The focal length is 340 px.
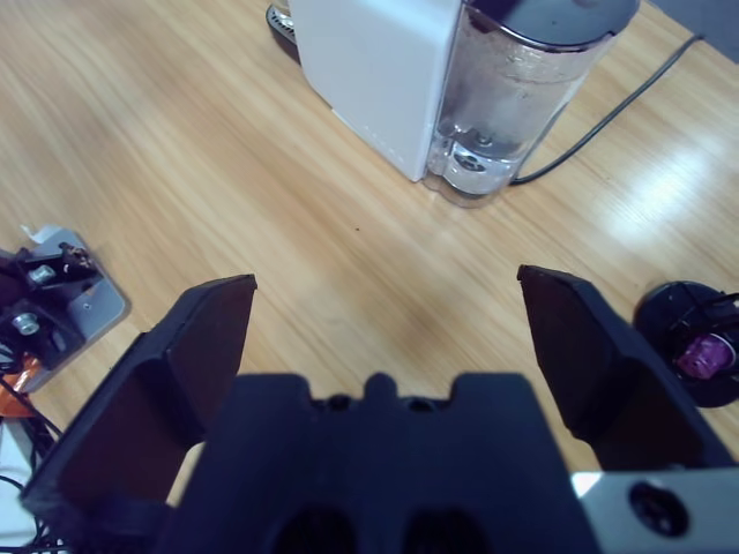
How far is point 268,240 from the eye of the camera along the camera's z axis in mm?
321

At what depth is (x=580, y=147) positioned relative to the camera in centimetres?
35.3

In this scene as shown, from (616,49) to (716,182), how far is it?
0.196 metres

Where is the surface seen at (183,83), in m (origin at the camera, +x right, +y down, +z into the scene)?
(-0.215, -0.230, 0.372)

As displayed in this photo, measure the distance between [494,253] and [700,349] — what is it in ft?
0.564

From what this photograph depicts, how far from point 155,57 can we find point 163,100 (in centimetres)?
6.8

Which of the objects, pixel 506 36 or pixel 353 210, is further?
pixel 353 210

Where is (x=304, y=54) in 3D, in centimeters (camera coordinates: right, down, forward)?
(-7.3, -23.3, 33.3)

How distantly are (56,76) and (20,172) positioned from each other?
129 millimetres

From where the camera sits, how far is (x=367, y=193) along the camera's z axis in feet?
1.107

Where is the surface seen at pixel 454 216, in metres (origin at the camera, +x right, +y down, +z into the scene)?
(0.073, -0.075, 0.332)

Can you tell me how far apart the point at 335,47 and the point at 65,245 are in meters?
0.275

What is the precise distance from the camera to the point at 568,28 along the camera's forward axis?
17.6 centimetres

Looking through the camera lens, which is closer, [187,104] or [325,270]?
[325,270]

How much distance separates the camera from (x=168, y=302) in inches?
11.88

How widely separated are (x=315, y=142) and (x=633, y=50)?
0.396m

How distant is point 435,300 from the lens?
1.008 feet

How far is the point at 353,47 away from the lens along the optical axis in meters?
0.268

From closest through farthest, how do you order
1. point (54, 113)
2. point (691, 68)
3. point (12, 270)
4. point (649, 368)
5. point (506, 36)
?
point (649, 368)
point (506, 36)
point (12, 270)
point (54, 113)
point (691, 68)

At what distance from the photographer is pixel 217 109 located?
363 mm

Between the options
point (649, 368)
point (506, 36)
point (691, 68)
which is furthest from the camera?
point (691, 68)

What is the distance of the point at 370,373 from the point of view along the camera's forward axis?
28.8cm

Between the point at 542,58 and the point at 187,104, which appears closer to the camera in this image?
the point at 542,58
